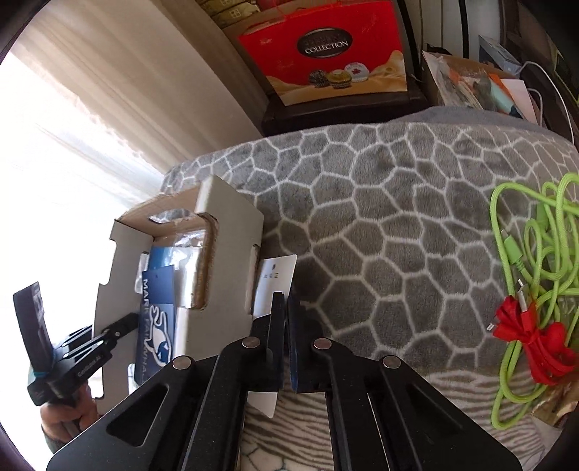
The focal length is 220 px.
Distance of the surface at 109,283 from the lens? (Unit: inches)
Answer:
7.6 inches
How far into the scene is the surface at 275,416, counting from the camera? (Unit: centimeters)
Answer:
12.6 centimeters
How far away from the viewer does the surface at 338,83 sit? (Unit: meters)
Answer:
0.422 meters
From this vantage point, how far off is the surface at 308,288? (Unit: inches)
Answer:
6.0 inches
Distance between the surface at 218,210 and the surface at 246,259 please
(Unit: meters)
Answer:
0.042 meters
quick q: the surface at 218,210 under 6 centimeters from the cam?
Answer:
No
